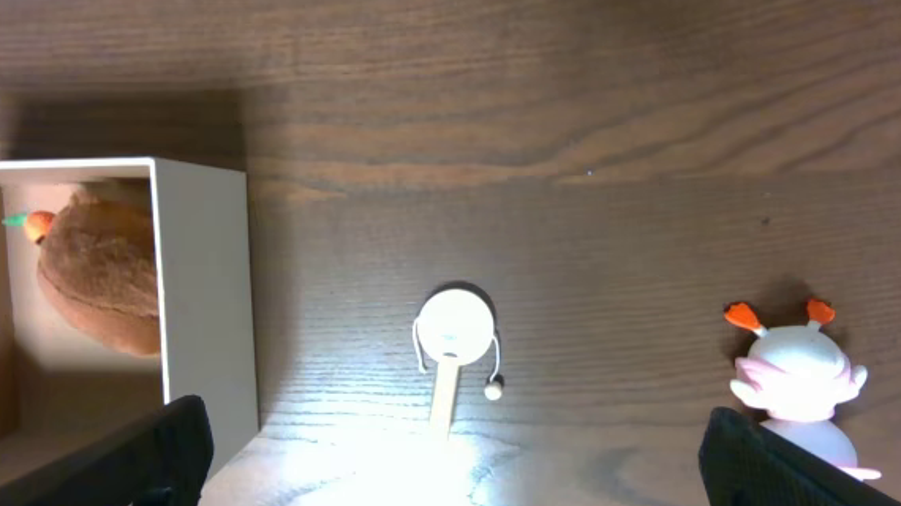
How far must the arm move sideways so the gripper is aligned with the plush toy at pixel (97, 274)? Answer: Left: 19.3cm
You're trying to reach the white toy at pixel (799, 377). Move left or right? Answer: Right
I'm aiming for the box at pixel (48, 389): left or right from here? Answer: Left
Report the distance the white toy at pixel (799, 377) lies ahead of the fingertips along the gripper's heading. Answer: ~16.9cm
